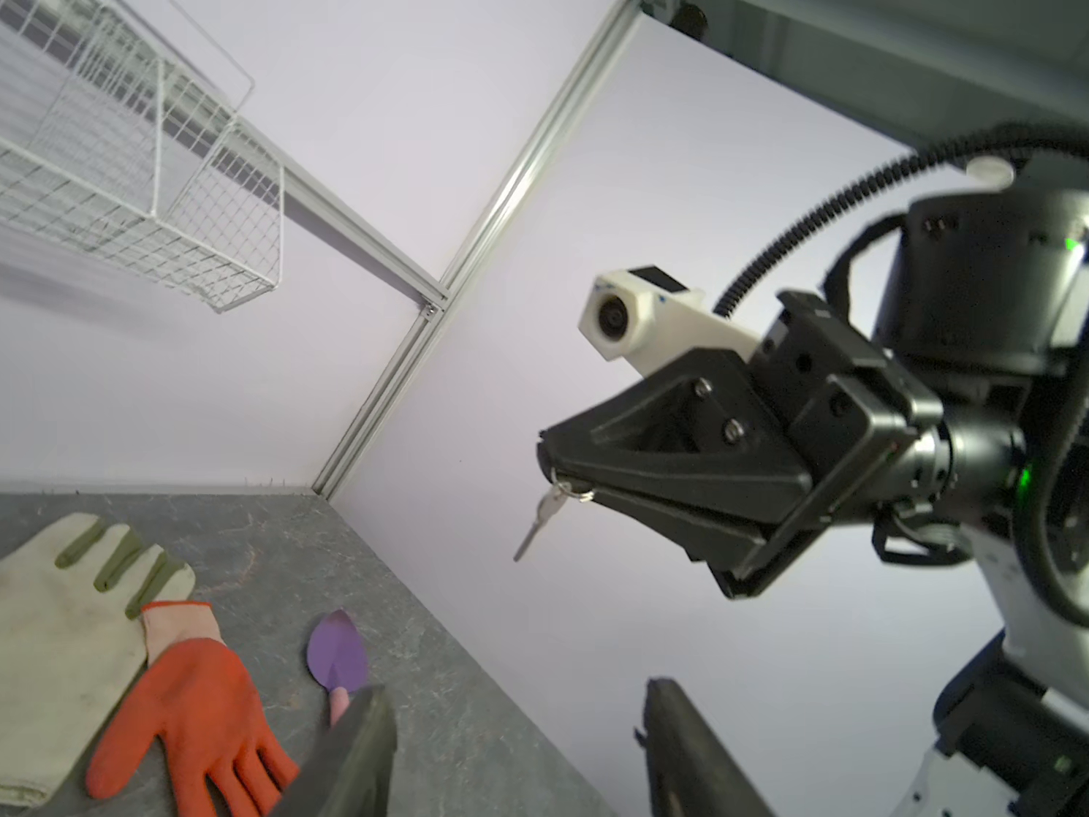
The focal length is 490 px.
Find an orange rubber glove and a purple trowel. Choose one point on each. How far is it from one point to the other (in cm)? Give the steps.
Orange rubber glove: at (191, 704), depth ≈ 38.3 cm
Purple trowel: at (338, 665), depth ≈ 53.3 cm
Difference in the image plane ≈ 7.2 cm
Depth difference = 53.3 − 38.3 = 15.0 cm
Distance = √(difference in the image plane² + depth difference²) = √(7.2² + 15.0²) = 16.6 cm
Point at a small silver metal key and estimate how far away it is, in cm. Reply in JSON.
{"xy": [562, 491], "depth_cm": 16.0}
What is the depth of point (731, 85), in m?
0.771
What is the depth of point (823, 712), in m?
0.648
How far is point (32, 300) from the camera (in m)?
0.437
